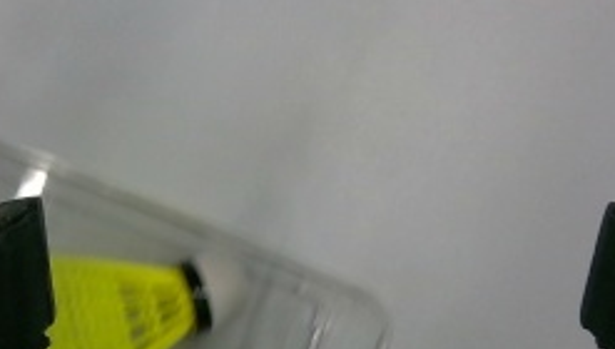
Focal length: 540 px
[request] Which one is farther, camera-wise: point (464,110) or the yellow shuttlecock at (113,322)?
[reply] Farther: point (464,110)
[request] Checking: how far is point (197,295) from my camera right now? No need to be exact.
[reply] Somewhere near 20 cm.
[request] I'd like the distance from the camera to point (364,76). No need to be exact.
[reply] Depth: 23 cm.
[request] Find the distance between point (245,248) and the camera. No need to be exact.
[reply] Depth: 21 cm.
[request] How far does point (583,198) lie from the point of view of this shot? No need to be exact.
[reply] 24 cm.
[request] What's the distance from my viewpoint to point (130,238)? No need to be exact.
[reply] Close to 21 cm.
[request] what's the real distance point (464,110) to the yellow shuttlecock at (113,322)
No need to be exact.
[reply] About 17 cm apart.
